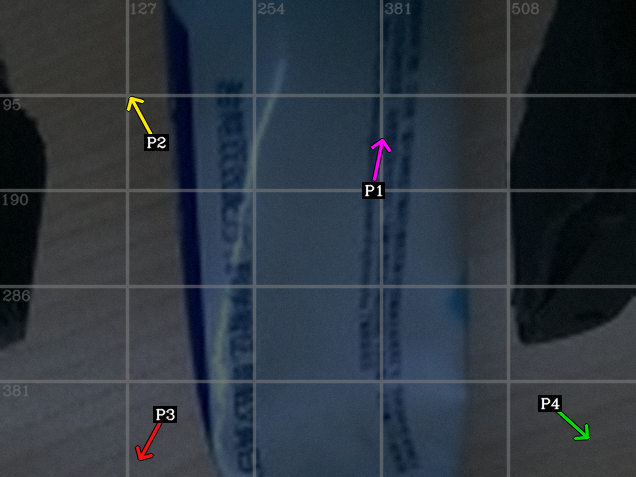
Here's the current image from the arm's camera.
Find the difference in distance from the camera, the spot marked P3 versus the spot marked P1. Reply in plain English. About 2 in further away.
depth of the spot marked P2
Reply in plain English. Its depth is about 6 in.
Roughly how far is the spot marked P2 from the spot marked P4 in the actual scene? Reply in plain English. 4 in or so.
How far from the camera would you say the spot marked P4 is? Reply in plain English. That's 7 in.
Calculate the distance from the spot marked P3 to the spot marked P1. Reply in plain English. Straight line: 3 in.
